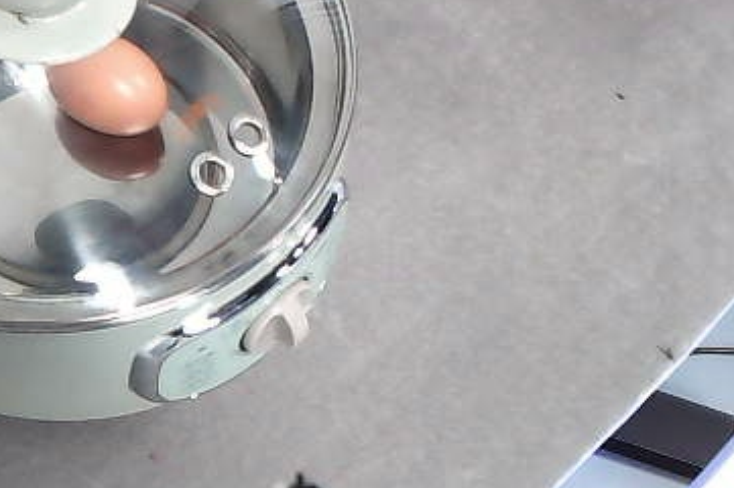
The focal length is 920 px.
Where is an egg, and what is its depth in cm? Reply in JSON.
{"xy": [112, 94], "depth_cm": 42.6}
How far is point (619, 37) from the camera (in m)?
0.57
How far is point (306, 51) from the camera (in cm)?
39.2
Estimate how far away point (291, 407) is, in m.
0.47
